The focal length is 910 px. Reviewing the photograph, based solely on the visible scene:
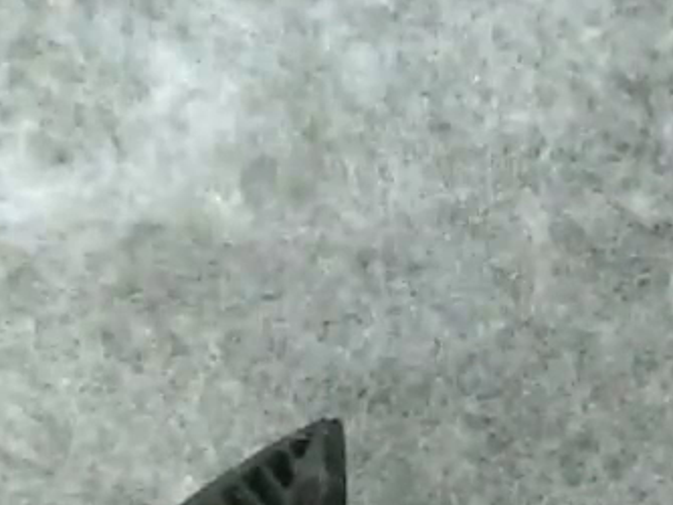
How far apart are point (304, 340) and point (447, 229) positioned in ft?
0.094

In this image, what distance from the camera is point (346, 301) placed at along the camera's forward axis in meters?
0.141

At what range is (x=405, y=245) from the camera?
0.143 m

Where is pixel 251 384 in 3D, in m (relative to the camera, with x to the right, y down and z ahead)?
(-0.013, 0.020, 0.139)

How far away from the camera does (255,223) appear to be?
0.462ft

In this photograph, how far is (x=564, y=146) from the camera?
147mm

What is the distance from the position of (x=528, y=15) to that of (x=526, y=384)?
60 mm

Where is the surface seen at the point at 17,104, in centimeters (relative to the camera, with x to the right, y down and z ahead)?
(-4.6, -2.1, 13.9)

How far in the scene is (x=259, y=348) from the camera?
0.139m

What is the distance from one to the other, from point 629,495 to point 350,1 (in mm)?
91

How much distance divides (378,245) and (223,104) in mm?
32

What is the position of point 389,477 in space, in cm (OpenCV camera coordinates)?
(0.8, 3.5, 13.9)

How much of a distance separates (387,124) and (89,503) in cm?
7.2

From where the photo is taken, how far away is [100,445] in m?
0.136

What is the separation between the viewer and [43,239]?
0.452 ft

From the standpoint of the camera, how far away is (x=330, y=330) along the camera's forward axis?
14.1cm

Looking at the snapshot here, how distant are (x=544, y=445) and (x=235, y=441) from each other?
4.9 centimetres

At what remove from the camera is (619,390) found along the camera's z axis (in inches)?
5.68
